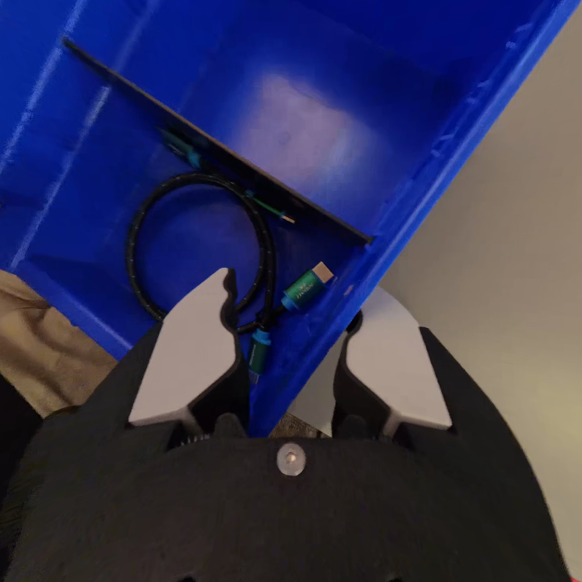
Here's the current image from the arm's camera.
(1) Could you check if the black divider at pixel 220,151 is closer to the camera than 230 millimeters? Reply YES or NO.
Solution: YES
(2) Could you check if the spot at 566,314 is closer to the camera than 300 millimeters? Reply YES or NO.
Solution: YES
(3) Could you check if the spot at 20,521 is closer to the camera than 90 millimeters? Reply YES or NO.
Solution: NO
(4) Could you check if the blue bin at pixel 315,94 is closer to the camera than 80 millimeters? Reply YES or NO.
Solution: NO
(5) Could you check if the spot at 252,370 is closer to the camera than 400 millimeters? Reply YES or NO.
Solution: YES
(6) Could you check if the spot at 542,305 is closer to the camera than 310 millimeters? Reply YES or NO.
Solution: YES
